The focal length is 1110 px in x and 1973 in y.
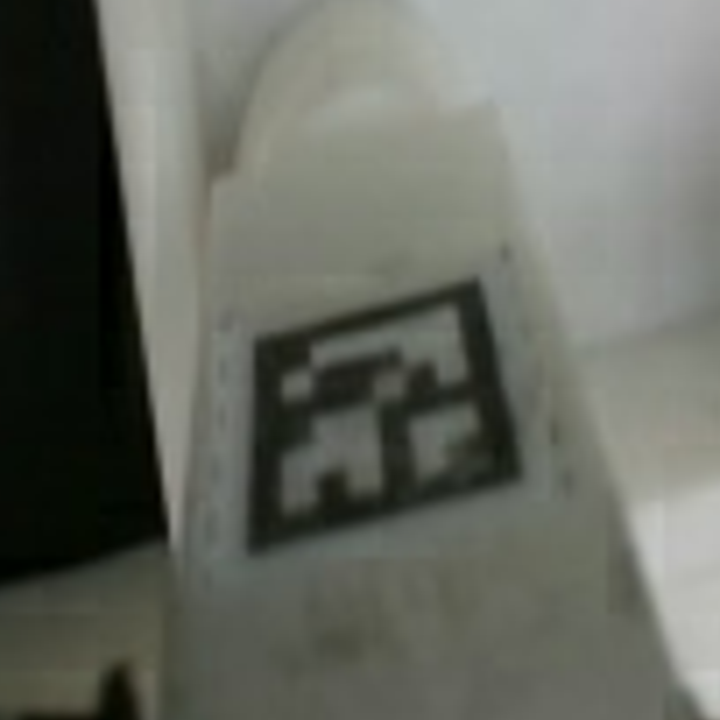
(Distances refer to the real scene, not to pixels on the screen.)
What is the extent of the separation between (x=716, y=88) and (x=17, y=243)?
3.73 inches

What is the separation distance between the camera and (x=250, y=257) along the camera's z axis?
0.315ft

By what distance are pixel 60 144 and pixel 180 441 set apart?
0.109ft

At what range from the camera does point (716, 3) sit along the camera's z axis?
147mm

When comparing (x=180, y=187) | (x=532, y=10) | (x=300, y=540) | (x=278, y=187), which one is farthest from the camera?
(x=532, y=10)

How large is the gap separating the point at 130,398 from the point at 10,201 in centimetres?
2.2

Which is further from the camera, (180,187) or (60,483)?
(60,483)

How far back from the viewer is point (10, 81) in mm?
144

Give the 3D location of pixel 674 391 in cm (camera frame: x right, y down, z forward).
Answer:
(4.2, 0.2, 15.0)

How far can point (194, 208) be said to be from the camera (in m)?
0.130

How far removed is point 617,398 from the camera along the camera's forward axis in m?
0.151

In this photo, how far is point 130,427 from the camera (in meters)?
0.157

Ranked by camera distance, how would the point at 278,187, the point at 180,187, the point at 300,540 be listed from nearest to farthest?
1. the point at 300,540
2. the point at 278,187
3. the point at 180,187

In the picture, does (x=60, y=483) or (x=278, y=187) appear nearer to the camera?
(x=278, y=187)

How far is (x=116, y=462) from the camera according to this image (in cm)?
15.8

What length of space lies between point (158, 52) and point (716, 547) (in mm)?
74

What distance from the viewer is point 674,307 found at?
157 mm

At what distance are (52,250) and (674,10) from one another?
8.5 centimetres

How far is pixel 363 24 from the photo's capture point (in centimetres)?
13.7

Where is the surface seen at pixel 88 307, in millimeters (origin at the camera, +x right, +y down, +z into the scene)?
(-37, -4, 152)

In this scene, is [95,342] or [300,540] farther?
[95,342]

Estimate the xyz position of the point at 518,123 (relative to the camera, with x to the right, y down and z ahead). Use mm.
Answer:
(21, -18, 149)

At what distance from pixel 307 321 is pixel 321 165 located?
17 millimetres
